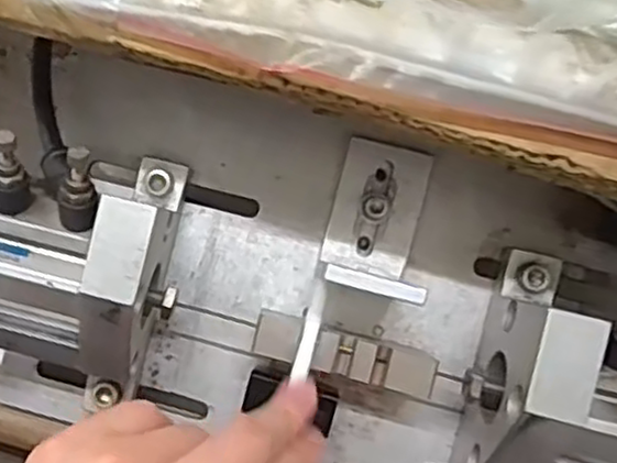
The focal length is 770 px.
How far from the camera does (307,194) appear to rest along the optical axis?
33.4 cm

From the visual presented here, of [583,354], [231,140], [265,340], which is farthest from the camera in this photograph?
[231,140]

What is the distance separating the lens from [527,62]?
24.2 centimetres

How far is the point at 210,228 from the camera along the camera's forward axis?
0.330 m

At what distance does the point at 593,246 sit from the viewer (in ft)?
1.107

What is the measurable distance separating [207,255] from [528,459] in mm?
147

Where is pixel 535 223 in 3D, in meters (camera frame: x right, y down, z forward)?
(0.094, -0.003, 0.340)

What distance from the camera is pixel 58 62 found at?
0.319 meters

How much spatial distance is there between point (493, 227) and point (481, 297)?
0.098 feet

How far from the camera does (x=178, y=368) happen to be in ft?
1.074

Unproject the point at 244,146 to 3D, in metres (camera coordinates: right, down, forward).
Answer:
(-0.028, -0.037, 0.331)

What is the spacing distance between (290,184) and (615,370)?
0.142 m

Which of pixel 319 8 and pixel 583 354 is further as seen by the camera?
pixel 583 354

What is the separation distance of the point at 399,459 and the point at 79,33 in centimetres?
21.7

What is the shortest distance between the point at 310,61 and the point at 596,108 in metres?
0.086

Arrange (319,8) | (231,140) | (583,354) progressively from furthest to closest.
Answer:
(231,140)
(583,354)
(319,8)

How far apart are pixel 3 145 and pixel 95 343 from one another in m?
0.080

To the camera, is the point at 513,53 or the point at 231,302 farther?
the point at 231,302

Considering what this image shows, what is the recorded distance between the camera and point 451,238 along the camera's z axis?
0.334 metres

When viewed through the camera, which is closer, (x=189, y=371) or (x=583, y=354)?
(x=583, y=354)

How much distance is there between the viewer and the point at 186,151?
1.077 ft

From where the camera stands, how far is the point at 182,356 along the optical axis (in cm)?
32.8

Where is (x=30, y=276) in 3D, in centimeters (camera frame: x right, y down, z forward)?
(-9.9, 1.6, 26.1)
